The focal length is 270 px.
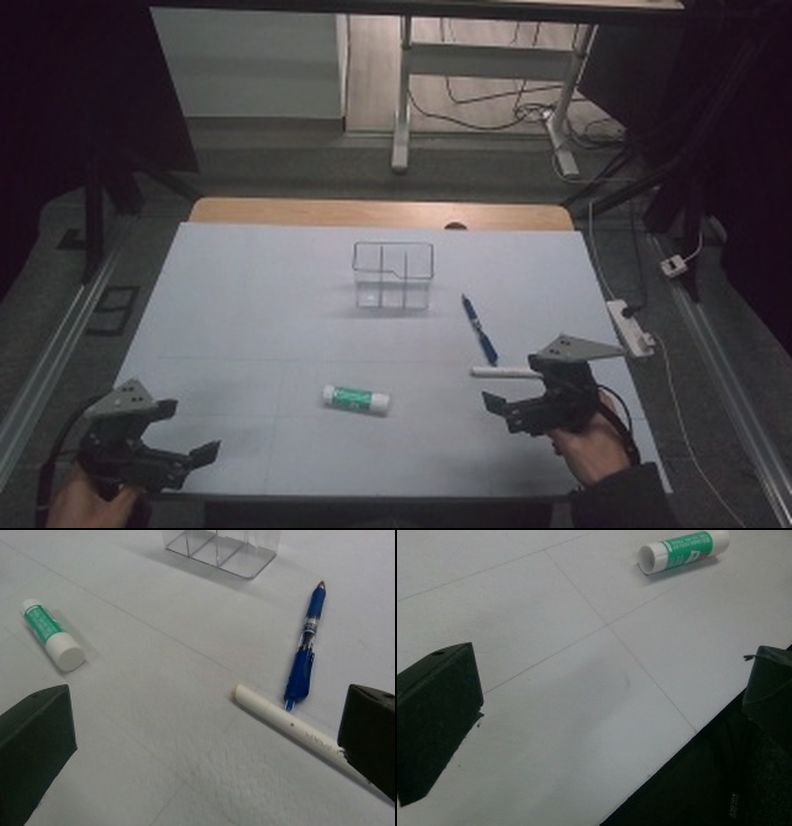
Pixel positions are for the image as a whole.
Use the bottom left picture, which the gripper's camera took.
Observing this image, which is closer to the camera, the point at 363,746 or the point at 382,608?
the point at 363,746

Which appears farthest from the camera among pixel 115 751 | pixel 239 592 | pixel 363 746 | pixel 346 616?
pixel 239 592

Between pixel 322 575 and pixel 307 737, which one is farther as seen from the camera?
pixel 322 575

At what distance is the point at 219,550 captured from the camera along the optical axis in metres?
0.280

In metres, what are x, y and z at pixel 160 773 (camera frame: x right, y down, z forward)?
(-0.026, 0.067, 0.185)

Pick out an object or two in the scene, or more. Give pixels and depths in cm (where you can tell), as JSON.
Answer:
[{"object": "white pen", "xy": [292, 726], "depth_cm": 18.8}, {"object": "clear plastic organizer", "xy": [223, 547]}, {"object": "blue pen", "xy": [305, 648], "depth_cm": 22.3}]

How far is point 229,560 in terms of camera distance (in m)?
0.292

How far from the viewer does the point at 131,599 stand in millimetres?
287

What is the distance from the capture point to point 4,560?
355 mm

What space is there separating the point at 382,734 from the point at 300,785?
111mm

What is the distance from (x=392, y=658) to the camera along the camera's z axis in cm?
22.3

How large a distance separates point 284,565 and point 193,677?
17.2 centimetres

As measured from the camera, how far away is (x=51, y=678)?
0.237 meters

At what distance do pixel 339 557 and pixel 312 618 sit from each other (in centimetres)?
10.9

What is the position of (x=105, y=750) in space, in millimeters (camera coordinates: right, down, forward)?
(-69, 54, 197)

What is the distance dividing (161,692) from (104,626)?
0.335 feet

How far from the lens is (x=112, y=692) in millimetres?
224

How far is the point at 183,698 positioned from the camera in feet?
0.710
